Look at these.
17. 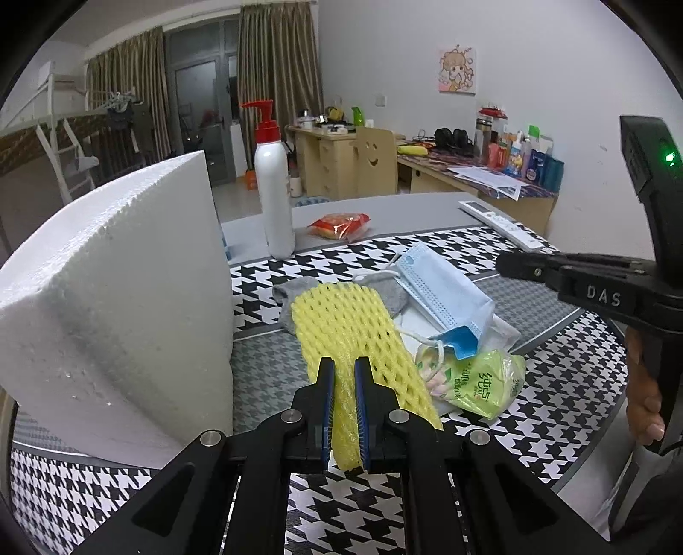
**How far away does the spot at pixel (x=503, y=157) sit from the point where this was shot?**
Approximately 859 millimeters

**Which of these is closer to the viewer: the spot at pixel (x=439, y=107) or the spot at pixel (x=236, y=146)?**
The spot at pixel (x=439, y=107)

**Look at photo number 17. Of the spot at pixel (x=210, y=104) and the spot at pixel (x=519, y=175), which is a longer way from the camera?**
The spot at pixel (x=210, y=104)

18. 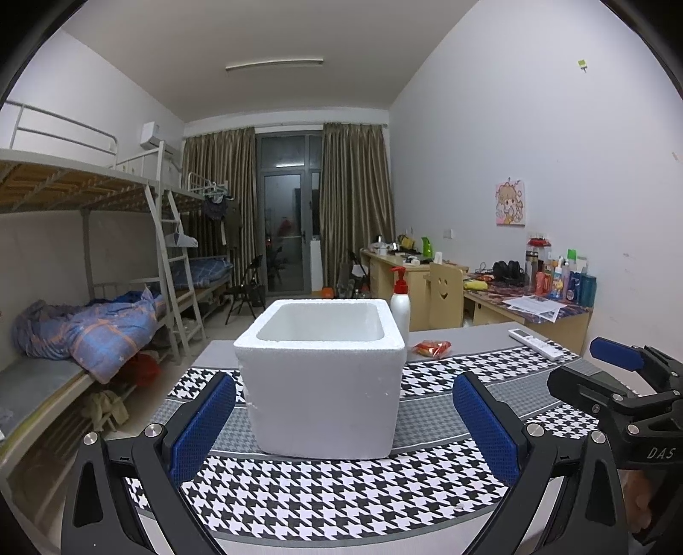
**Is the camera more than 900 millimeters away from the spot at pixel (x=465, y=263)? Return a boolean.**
True

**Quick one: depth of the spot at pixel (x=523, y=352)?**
Approximately 513 millimeters

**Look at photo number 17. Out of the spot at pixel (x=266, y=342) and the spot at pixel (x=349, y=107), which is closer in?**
The spot at pixel (x=266, y=342)

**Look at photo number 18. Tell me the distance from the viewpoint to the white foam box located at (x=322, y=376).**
Approximately 231 millimeters

